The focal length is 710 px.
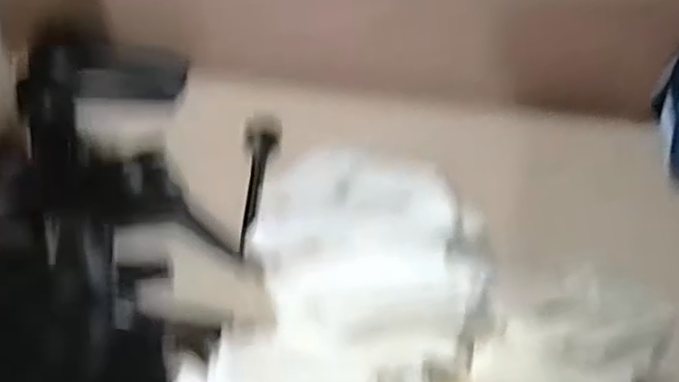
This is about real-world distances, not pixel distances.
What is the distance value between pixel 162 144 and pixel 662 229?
430 mm

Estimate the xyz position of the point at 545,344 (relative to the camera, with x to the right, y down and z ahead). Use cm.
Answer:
(13.4, 10.3, 48.7)

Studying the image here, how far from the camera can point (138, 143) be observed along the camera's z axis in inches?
23.14

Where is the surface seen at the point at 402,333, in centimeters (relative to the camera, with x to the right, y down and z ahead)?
(3.9, 9.5, 47.2)

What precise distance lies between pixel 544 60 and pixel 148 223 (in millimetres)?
411

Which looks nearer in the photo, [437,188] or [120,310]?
[120,310]

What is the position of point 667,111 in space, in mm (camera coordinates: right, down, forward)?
(273, -65, 651)

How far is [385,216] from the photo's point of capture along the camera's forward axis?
53.1cm

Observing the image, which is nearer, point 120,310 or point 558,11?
point 120,310

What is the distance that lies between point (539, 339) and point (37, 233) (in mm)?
367

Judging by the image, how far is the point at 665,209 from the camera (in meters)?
0.65

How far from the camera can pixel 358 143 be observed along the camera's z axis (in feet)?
1.99

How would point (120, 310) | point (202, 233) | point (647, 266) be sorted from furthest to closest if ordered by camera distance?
point (647, 266), point (202, 233), point (120, 310)

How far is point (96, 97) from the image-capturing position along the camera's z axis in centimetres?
63.0

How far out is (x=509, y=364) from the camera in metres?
0.47

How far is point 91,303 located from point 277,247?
140mm

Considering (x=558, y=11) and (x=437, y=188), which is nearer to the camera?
(x=437, y=188)

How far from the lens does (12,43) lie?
2.142 ft

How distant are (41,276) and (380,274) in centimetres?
24.8

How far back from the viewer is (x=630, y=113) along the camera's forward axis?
684 millimetres

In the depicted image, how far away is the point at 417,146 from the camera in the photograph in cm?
59.0

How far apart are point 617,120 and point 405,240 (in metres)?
0.28

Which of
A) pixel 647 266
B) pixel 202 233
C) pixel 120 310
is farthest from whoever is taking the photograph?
pixel 647 266
